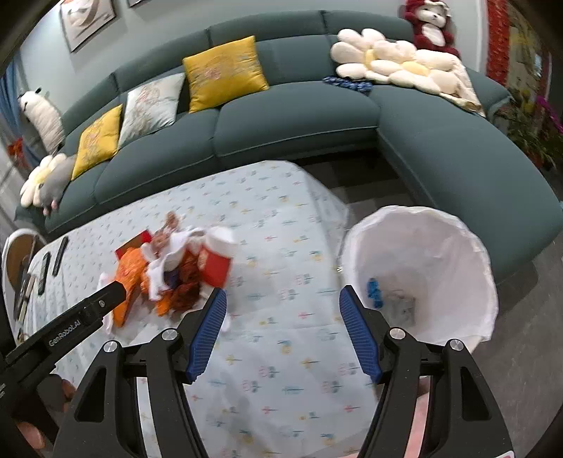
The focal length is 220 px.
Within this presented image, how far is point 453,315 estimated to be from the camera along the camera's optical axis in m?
0.289

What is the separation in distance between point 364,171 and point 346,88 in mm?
442

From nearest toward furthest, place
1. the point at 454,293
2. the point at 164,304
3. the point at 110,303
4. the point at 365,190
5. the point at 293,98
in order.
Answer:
the point at 110,303 < the point at 164,304 < the point at 454,293 < the point at 293,98 < the point at 365,190

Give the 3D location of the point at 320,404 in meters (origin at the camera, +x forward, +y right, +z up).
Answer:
(0.198, 0.044, -0.196)

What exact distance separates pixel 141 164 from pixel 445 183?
3.721 ft

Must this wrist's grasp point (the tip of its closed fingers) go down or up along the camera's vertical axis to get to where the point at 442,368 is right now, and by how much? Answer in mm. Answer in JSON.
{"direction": "down", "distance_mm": 17}

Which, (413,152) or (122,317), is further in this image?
(413,152)

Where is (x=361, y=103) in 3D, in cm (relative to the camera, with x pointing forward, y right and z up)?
(74.9, 33.1, 55.7)

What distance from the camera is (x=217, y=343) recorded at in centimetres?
26.1

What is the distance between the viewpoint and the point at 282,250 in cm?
33.3

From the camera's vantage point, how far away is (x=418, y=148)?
559 mm

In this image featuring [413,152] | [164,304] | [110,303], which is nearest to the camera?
[110,303]

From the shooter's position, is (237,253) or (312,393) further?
(237,253)

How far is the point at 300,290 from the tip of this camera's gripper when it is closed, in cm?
16.7

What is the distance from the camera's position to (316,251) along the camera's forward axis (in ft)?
1.054

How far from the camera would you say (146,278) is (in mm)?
285

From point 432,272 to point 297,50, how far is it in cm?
130.8

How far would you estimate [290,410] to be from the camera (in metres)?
0.198

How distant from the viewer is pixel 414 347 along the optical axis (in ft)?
0.214

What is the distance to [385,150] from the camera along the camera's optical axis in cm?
77.8

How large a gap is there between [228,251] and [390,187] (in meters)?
0.975

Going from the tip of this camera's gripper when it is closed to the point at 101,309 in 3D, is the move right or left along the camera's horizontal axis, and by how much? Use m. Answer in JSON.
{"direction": "left", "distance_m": 0.136}

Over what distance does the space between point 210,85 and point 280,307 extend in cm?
112.0

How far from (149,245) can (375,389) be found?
386mm

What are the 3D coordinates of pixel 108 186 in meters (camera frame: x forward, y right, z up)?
(0.789, -0.846, 0.242)

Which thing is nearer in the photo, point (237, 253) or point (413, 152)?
point (237, 253)

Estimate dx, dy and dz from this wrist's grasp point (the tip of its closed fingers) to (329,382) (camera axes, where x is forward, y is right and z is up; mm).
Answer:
(83, 53, -134)
